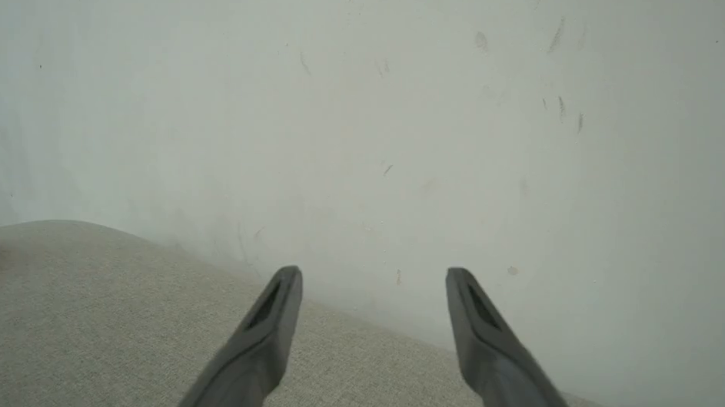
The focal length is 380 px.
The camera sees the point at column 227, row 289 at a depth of 0.371 metres.
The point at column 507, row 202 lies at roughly 0.364 metres from the camera.
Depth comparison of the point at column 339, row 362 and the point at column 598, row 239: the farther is the point at column 598, row 239.
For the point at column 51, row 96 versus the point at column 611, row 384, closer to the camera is the point at column 611, row 384.
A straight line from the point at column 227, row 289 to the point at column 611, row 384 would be 0.393 metres long.
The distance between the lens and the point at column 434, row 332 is 0.445 metres.
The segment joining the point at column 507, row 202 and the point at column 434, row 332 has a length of 0.185 metres.
